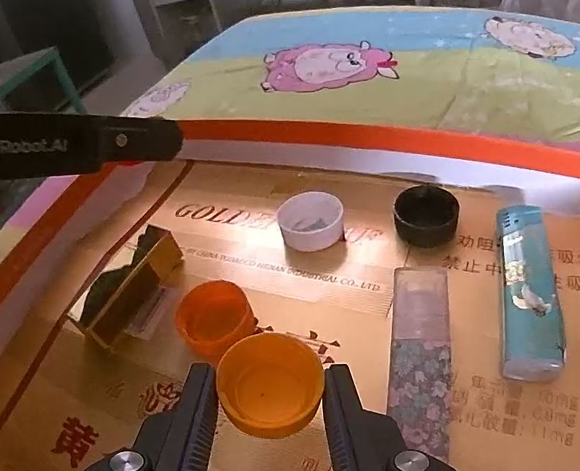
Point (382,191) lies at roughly nine inches from the camera.
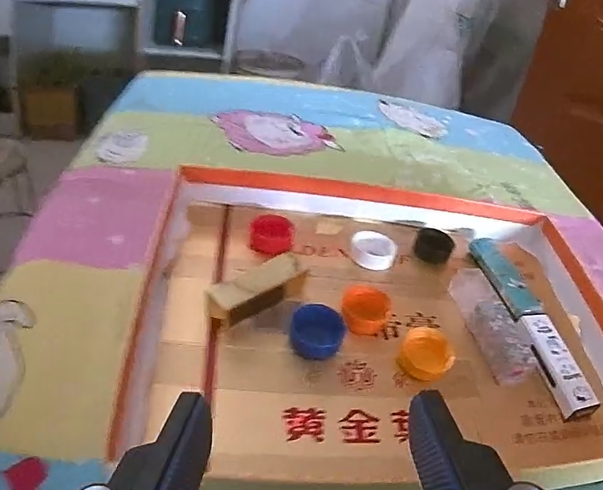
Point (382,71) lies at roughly sixty-one inches from the camera.
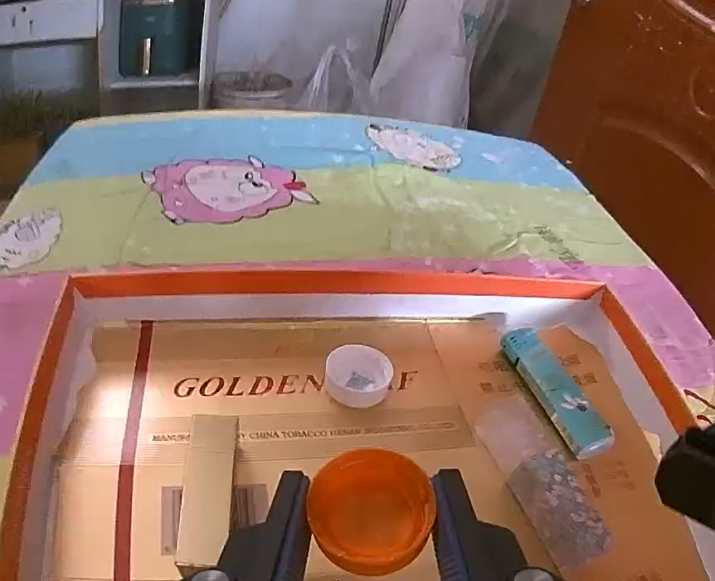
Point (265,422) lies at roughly eight inches from the camera.
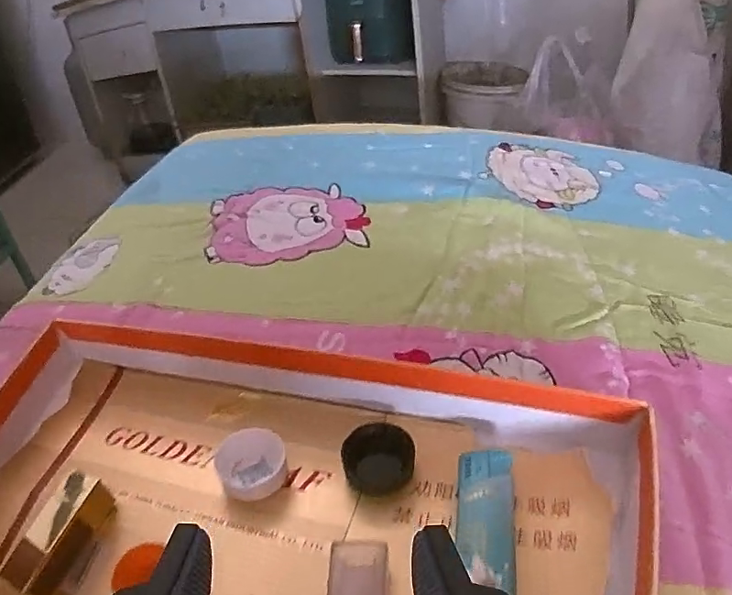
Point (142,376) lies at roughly eleven inches from the camera.
